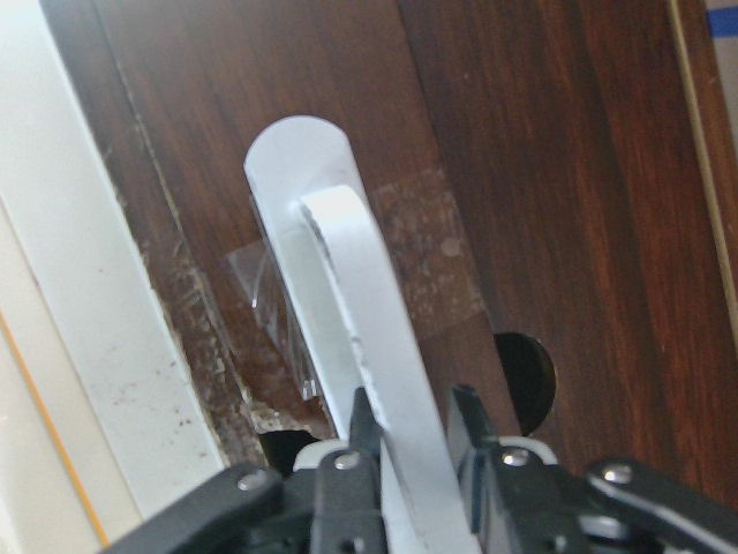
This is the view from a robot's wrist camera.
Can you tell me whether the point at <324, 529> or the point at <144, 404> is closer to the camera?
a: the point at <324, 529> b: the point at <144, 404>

a: the point at <324, 529>

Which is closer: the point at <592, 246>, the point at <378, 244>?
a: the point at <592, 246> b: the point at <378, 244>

b: the point at <378, 244>

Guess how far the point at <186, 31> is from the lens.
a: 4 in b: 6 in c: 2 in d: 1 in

b: 6 in

